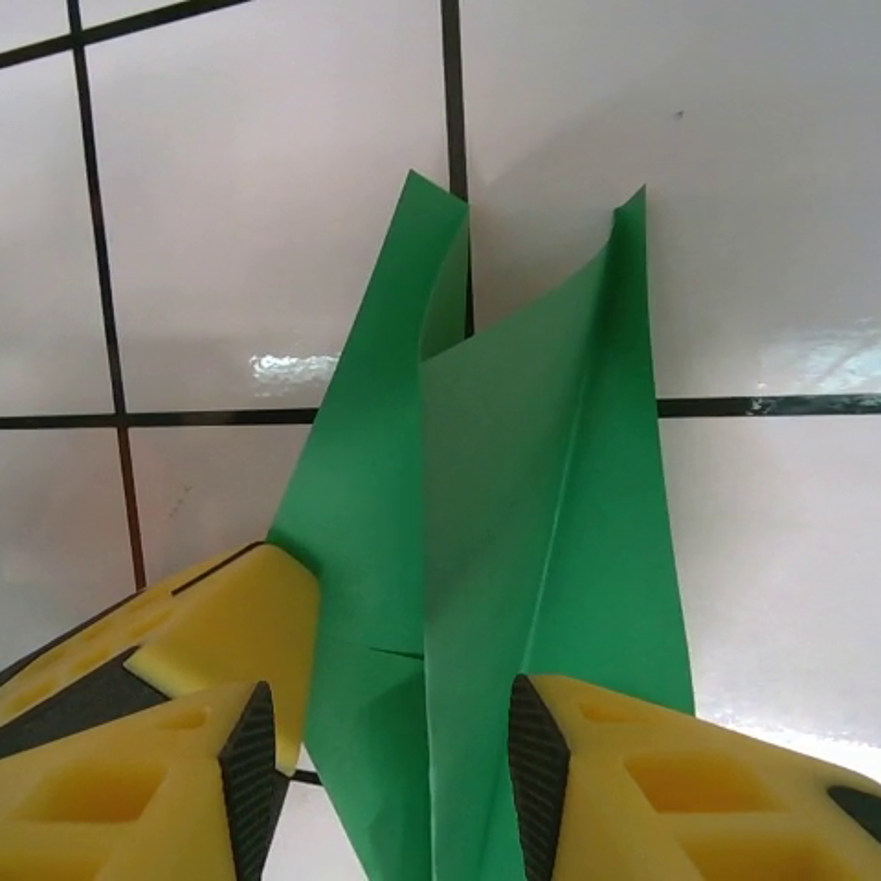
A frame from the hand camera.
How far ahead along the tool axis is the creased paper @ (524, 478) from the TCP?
5.2 centimeters

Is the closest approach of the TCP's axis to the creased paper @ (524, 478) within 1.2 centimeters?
No

